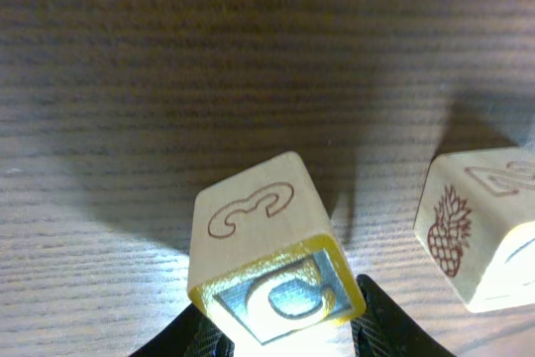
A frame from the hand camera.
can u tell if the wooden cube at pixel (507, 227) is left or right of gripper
Right
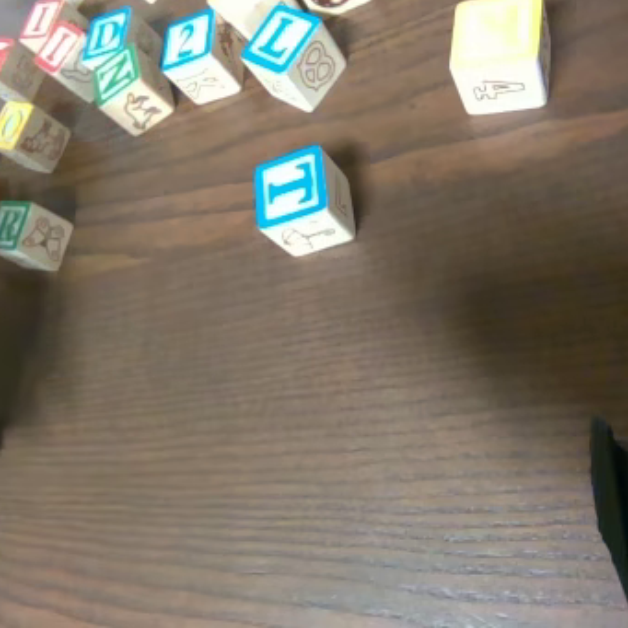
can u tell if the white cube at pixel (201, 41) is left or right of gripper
Left
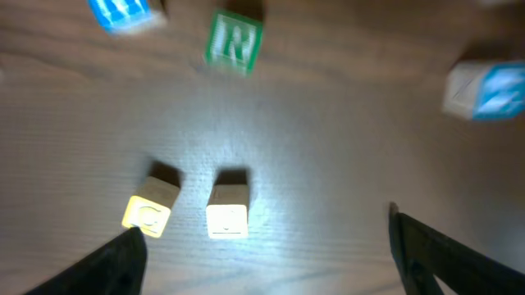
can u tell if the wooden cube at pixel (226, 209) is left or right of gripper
Left
